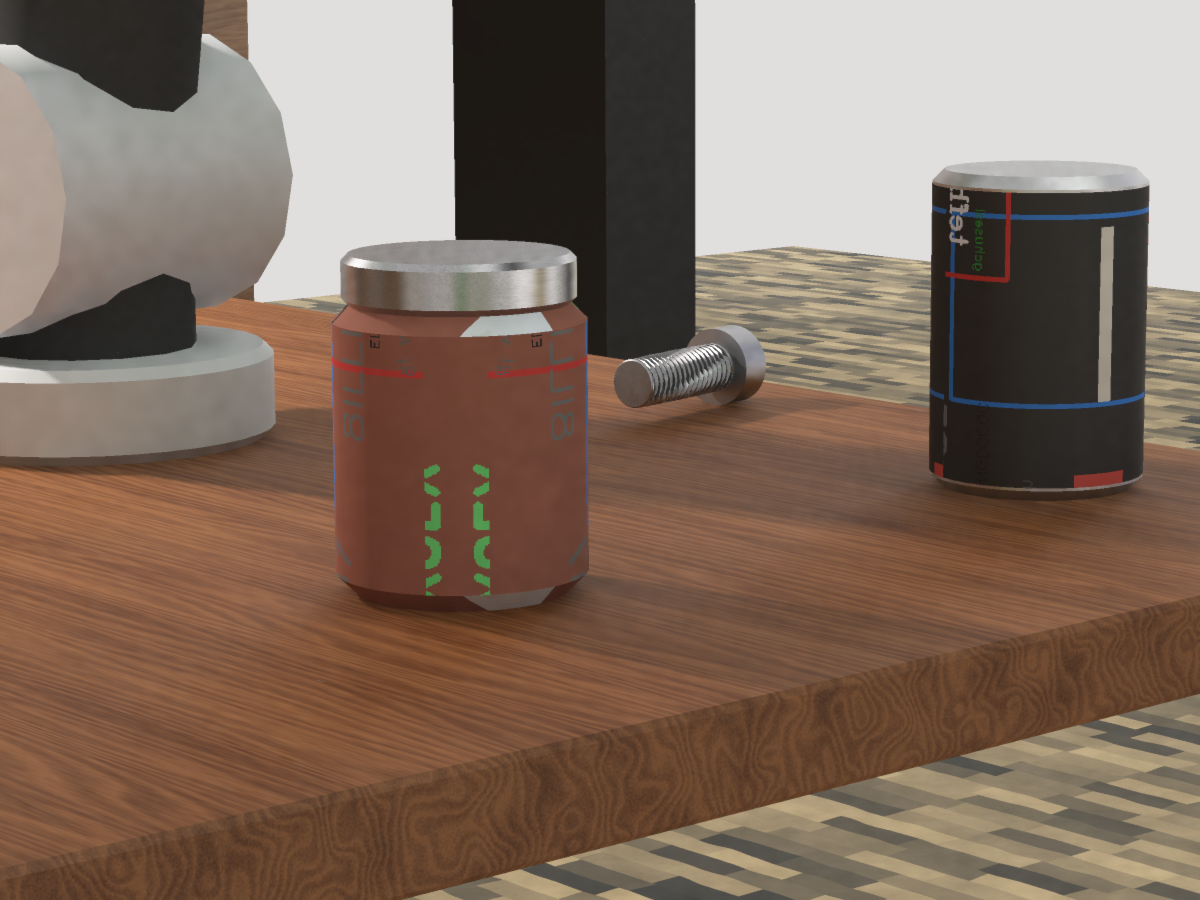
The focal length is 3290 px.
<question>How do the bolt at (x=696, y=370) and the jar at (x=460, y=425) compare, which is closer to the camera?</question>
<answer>The jar</answer>
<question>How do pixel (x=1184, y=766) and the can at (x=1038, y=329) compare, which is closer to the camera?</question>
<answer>The can at (x=1038, y=329)</answer>
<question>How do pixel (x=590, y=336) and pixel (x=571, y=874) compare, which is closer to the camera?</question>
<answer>Pixel (x=571, y=874)</answer>
